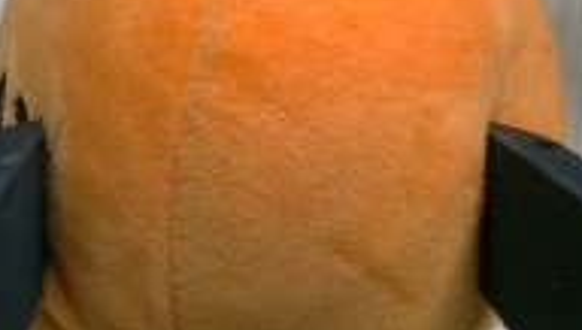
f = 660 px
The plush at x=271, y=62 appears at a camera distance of 76 millimeters.
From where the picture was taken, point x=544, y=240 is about 82 millimeters away.
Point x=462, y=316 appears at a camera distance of 93 millimeters.
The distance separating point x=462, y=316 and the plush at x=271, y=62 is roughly 44 millimeters.
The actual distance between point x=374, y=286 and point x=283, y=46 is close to 30 millimeters.
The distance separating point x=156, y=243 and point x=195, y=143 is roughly 13 millimeters.
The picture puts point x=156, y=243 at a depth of 76 millimeters.
